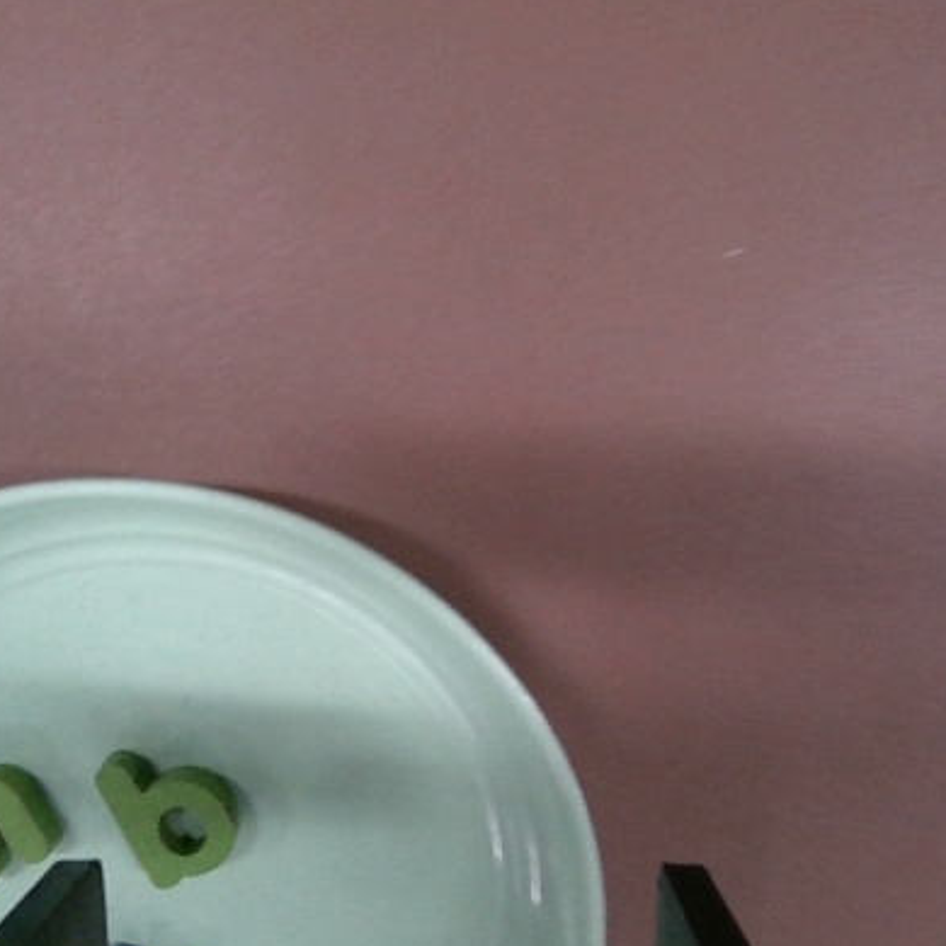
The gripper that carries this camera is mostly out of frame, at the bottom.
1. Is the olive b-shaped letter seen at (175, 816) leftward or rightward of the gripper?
Going by the photo, left.
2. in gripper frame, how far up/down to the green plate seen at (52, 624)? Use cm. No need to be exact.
You'd move 4 centimetres up.
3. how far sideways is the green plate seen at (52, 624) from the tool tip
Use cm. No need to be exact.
It's 8 centimetres to the left.
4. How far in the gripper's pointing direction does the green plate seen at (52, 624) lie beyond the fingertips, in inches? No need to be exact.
2 inches.
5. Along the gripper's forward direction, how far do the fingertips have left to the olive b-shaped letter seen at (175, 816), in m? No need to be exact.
About 0.05 metres.
